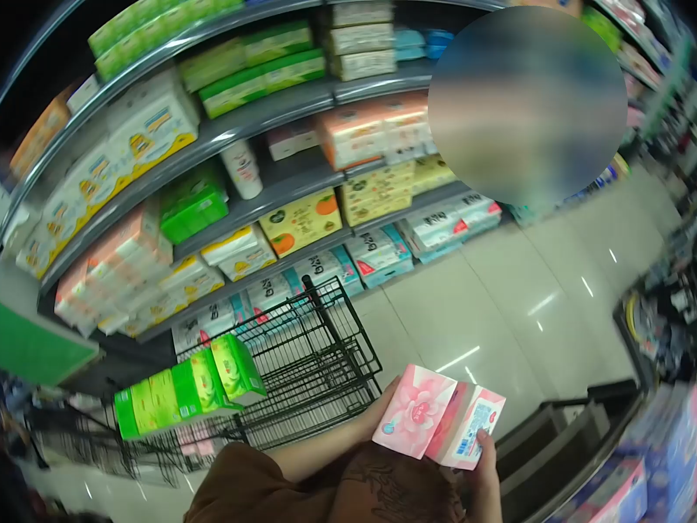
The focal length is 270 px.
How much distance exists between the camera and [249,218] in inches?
32.68

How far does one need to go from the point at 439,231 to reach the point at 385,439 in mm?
1292

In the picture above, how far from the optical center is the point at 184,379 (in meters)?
0.545

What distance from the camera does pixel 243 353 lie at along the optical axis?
23.27 inches

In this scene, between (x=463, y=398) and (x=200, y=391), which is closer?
(x=463, y=398)

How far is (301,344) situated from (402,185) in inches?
28.78

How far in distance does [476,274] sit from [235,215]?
1632 mm

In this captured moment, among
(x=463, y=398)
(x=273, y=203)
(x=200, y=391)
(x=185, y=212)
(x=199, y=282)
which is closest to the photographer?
(x=463, y=398)

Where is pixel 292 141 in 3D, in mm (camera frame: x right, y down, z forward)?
(-205, -432, 880)

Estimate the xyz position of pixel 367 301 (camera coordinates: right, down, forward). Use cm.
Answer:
(10.7, 23.0, 152.3)

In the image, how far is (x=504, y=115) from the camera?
147.5cm

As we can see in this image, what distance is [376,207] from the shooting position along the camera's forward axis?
1.105m

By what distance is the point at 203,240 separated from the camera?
2.656ft

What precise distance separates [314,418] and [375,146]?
115.3cm

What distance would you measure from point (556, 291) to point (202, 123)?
8.640 ft

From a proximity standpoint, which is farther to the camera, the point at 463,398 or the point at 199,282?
the point at 199,282

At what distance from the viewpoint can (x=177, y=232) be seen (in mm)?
709

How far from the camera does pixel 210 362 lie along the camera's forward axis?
21.18 inches

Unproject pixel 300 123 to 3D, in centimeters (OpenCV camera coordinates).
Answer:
(-17.6, -49.7, 86.4)

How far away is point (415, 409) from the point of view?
34.9 cm

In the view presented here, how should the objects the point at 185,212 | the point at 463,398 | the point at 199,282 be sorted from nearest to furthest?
the point at 463,398
the point at 185,212
the point at 199,282

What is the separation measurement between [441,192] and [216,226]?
47.23 inches

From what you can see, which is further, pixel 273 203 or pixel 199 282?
pixel 199 282
